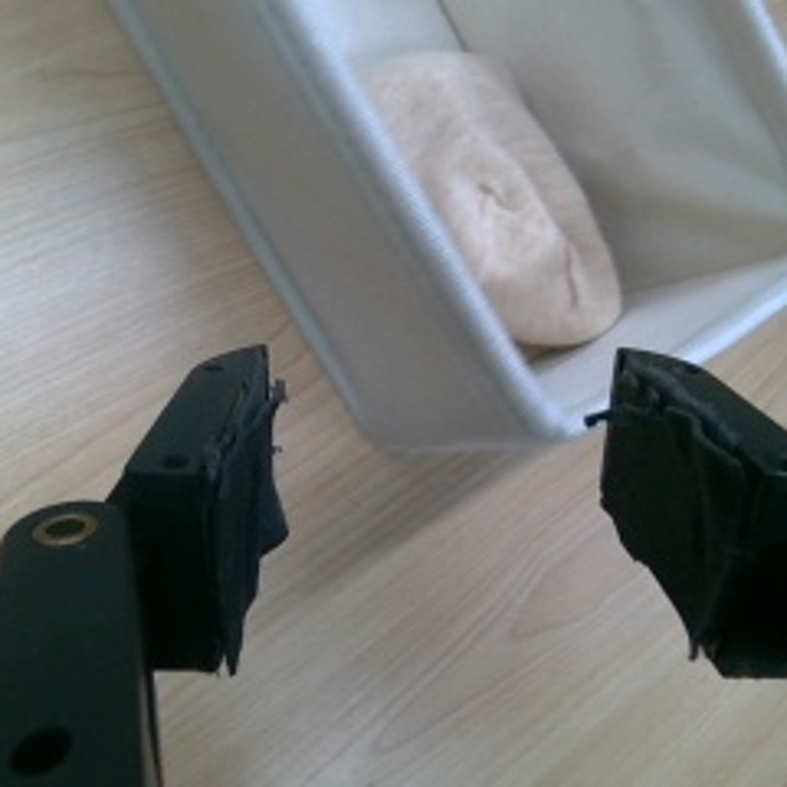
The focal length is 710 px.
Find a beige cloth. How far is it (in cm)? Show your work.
Position in the image: (480, 152)
Opposite edges: (422, 55), (590, 336)
Span in pixels = √((590 − 422)² + (336 − 55)²) = 327 px
Actual span ≈ 9.1 cm
Distance from the camera = focal length × actual span / span in pixels = 710 × 9.1 / 327 = 19.8 cm
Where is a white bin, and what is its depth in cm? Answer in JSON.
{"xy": [664, 90], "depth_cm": 19.2}
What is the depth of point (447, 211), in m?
0.190
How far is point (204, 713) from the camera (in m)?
0.205
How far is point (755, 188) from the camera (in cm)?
18.3
